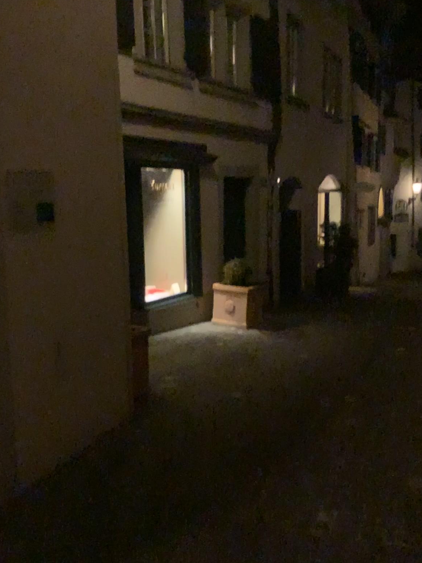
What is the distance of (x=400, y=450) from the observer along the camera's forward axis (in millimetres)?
3888

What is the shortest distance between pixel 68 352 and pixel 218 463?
1.17 metres

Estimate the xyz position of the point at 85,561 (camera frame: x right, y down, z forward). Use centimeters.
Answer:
(-56, 126, 265)

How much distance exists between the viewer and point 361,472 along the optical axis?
3.57m

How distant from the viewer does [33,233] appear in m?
3.16

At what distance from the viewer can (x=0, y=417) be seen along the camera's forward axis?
296 cm

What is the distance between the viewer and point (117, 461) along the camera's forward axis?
3.68 m

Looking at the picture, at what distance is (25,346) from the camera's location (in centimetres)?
314

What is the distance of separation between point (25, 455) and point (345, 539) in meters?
1.72

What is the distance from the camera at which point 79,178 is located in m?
3.58

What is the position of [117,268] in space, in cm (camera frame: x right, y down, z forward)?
(-65, -9, 405)

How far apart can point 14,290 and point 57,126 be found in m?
1.00

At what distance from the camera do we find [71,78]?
3478 millimetres

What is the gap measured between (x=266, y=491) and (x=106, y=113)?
8.50ft

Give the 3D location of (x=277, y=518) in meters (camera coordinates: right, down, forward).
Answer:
(0.35, 1.23, 3.06)

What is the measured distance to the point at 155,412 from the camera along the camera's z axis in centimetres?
467
